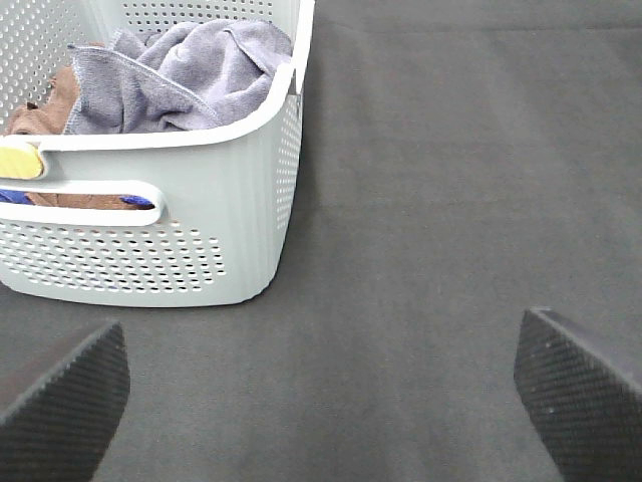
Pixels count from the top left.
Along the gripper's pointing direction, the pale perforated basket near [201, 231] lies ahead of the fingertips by 194 mm.
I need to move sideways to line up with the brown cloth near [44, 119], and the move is 242 mm left.
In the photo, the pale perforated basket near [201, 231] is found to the left of the gripper.
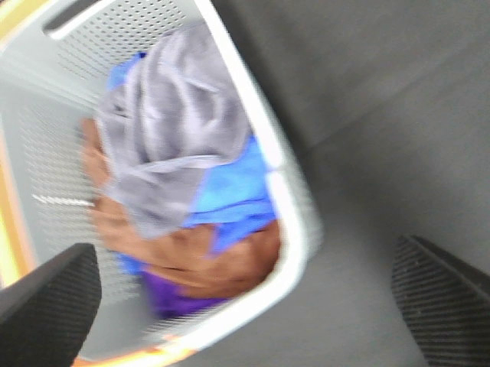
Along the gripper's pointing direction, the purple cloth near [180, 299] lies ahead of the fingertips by 259 mm.
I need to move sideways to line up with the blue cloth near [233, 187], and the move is 7 mm left.
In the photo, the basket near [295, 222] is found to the right of the gripper.
